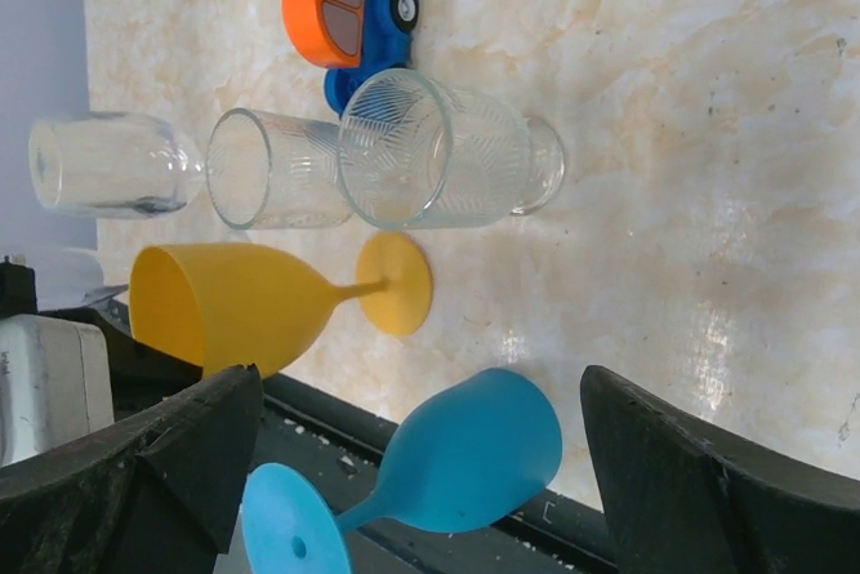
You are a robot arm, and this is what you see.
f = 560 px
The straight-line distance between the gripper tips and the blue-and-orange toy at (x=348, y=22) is 26.7cm.
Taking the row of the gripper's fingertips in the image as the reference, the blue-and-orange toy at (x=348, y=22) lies above it.
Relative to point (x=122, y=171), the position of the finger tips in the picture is lower.
